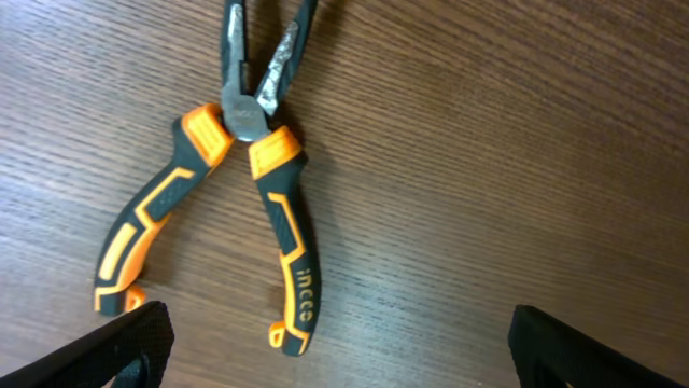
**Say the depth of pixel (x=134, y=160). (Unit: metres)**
0.142 metres

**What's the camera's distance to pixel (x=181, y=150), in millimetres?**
122 millimetres

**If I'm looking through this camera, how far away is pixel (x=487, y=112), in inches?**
5.5 inches

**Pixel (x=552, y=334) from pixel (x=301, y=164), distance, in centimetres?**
9.1 centimetres

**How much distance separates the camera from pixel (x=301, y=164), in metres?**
0.129 metres

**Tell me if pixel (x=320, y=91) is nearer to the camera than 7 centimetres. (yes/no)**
no

